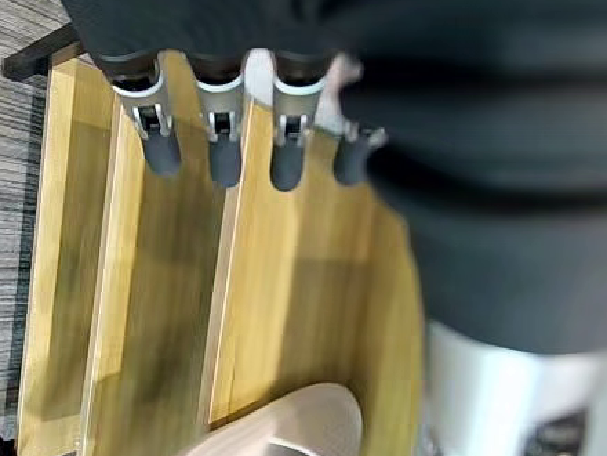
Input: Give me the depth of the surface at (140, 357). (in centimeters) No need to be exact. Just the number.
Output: 44
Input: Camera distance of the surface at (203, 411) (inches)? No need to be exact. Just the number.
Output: 12
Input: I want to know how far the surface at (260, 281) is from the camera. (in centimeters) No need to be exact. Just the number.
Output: 34
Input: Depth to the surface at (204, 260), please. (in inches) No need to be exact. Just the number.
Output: 19
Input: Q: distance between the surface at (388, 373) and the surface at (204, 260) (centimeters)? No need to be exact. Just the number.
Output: 23
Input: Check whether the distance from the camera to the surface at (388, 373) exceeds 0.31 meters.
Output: Yes.
